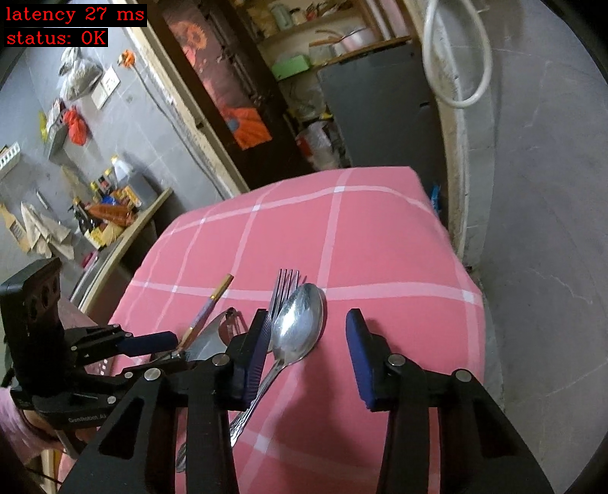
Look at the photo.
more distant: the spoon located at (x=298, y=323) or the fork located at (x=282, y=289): the fork
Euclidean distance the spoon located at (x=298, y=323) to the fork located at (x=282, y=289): 3.9 centimeters
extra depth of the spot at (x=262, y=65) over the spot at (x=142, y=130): 58.0 centimeters
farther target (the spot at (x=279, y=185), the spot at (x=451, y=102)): the spot at (x=451, y=102)
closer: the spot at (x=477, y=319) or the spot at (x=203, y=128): the spot at (x=477, y=319)
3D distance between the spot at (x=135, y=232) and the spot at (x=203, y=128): 38.8 centimeters
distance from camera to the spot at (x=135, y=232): 59.0 centimeters
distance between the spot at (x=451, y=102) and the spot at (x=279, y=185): 52.7 centimeters
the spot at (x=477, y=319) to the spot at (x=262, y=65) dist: 170.8 centimeters
